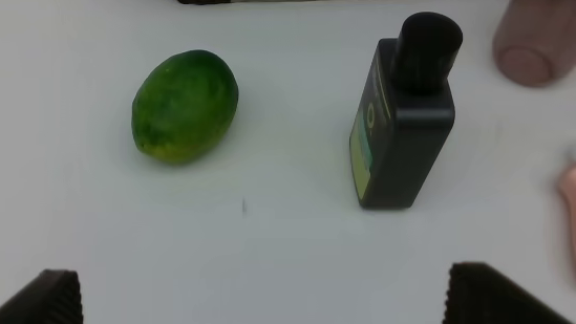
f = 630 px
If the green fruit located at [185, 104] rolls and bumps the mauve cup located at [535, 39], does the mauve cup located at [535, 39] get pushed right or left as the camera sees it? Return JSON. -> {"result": "right"}
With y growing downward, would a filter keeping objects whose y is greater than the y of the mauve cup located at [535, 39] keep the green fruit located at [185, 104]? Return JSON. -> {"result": "yes"}
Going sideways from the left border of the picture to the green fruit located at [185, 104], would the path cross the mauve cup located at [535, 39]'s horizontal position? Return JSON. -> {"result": "no"}
